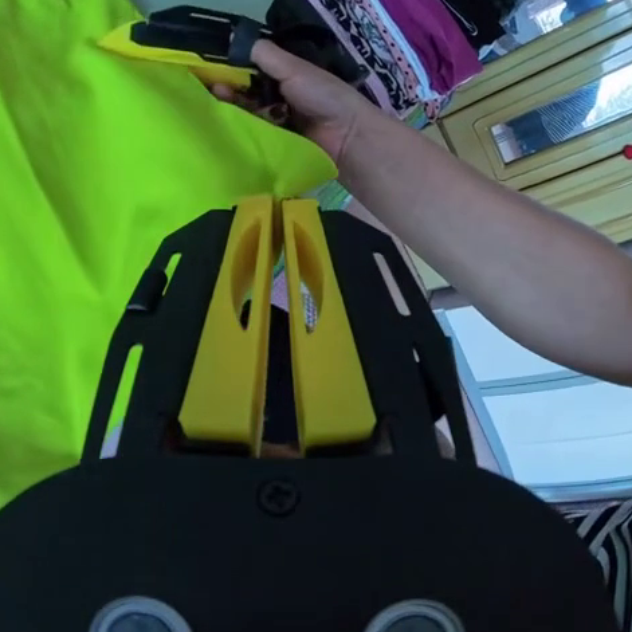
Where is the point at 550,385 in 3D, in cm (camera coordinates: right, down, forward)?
(120.6, 42.2, 178.0)

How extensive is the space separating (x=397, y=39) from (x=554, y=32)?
105.2cm

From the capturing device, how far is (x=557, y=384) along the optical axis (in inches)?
69.10

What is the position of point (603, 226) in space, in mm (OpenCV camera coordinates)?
(1172, -280, 1255)

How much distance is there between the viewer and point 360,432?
7.0cm

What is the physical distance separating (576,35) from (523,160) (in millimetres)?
534

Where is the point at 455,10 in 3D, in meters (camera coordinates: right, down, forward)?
(0.363, -0.699, 0.664)

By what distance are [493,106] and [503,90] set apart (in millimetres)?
80

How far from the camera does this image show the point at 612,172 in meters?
1.129

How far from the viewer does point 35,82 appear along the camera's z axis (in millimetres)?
189

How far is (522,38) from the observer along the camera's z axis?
992mm

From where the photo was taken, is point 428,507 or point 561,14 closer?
point 428,507

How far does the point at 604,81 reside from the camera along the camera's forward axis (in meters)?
0.954

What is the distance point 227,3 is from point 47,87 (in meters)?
0.311

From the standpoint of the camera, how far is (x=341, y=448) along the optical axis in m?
0.071

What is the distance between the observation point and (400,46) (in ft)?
1.472

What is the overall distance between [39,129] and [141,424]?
0.248 m

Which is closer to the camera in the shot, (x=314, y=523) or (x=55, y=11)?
(x=314, y=523)

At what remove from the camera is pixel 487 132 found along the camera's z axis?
4.309 feet

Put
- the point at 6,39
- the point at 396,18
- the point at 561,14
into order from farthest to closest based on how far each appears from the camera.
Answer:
the point at 561,14 → the point at 396,18 → the point at 6,39

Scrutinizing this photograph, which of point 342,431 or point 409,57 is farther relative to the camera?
point 409,57

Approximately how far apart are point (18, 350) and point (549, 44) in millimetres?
1611

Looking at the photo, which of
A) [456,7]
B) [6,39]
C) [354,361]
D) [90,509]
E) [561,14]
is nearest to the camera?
[90,509]
